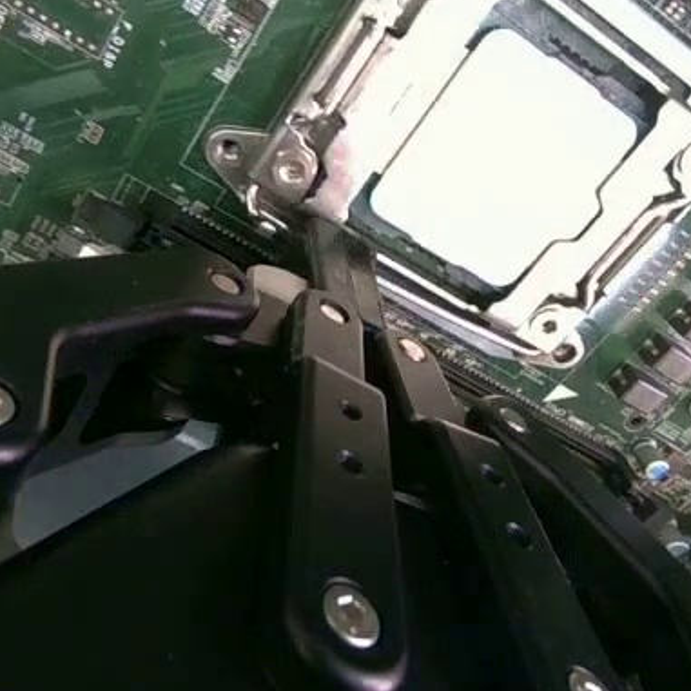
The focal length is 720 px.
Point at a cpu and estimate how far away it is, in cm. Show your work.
Pixel: (510, 144)
Edges: (443, 256), (575, 75)
Apparent span = sqrt((575 - 443)**2 + (256 - 75)**2) = 224 px
Physical span ~ 4.4 cm
Distance = focal length * physical span / apparent span = 720 * 4.4 / 224 = 14.1 cm
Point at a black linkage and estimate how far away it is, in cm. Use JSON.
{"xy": [332, 470], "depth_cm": 8.0}
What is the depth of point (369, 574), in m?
0.07
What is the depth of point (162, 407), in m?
0.11
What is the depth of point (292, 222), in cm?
15.5
